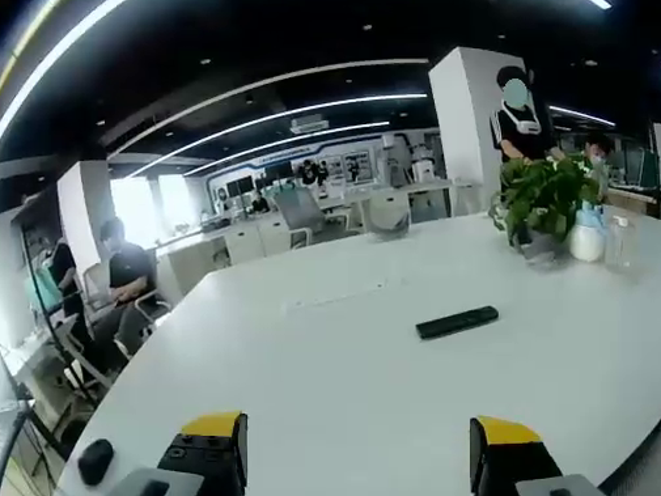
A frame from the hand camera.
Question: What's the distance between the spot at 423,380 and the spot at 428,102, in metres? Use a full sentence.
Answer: The distance of the spot at 423,380 from the spot at 428,102 is about 6.016 m.

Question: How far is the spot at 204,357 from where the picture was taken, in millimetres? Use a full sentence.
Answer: Along the camera's viewing axis, the spot at 204,357 is 510 mm out.

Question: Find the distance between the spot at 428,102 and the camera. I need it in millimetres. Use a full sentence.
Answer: The camera sees the spot at 428,102 at a depth of 5003 mm.

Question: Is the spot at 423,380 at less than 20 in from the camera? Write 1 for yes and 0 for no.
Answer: 1

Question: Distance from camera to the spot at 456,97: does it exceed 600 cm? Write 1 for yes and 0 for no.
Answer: 0

